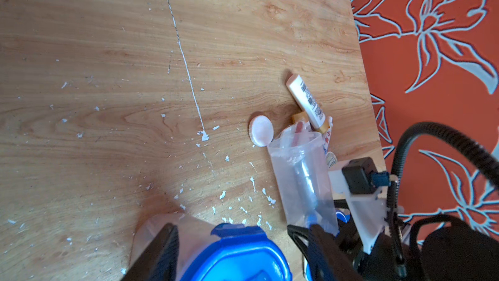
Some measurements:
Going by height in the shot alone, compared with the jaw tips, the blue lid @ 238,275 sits lower.
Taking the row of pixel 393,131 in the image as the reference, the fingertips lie below it.
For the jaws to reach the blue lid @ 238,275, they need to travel 0 cm to the left, 4 cm down and 0 cm forward.
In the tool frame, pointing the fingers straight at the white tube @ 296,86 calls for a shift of 9 cm to the right and 4 cm down.
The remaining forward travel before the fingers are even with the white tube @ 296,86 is 30 cm.
